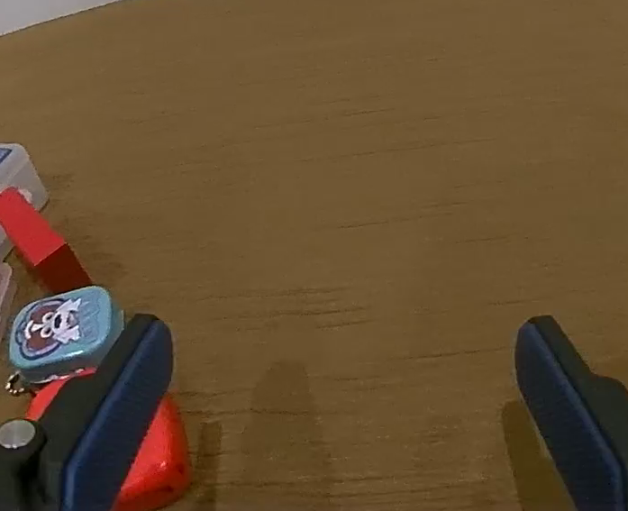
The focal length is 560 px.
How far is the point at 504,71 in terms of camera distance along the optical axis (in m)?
0.258

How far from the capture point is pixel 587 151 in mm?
206

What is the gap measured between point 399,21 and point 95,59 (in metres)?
0.230

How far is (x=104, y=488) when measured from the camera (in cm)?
8.2

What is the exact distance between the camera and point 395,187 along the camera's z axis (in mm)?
216

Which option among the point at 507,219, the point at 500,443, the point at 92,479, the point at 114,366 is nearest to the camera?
the point at 92,479

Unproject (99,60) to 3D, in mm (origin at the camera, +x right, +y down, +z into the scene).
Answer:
(-164, -141, 381)

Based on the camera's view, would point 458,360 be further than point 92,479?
Yes

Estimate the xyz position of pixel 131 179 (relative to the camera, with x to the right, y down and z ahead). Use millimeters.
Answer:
(-88, -34, 258)

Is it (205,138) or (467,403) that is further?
(205,138)

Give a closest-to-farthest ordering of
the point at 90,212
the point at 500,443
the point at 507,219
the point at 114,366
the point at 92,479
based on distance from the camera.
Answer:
the point at 92,479
the point at 114,366
the point at 500,443
the point at 507,219
the point at 90,212

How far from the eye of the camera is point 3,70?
0.425 metres

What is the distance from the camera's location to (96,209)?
0.809 feet

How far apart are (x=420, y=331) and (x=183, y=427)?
0.078m

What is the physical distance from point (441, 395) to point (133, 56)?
328mm

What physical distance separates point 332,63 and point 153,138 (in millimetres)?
106

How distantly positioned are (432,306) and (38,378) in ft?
0.420

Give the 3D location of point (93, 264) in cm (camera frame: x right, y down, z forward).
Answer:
(-9.2, 0.6, 22.1)

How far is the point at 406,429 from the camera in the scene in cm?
14.8

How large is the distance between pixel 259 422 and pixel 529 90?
192 mm

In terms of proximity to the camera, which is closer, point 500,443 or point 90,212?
point 500,443

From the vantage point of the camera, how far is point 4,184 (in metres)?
0.239

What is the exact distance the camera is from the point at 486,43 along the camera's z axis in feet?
0.921
